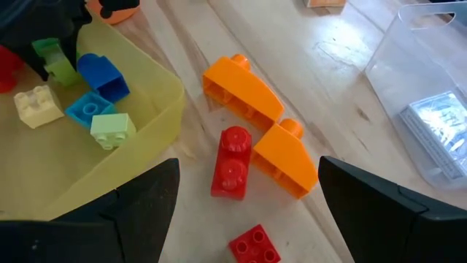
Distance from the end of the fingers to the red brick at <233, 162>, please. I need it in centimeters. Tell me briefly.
roughly 9.6cm
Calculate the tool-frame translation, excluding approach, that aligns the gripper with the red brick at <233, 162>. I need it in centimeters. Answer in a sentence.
It's 0.9cm left and 4.2cm down in the gripper's frame.
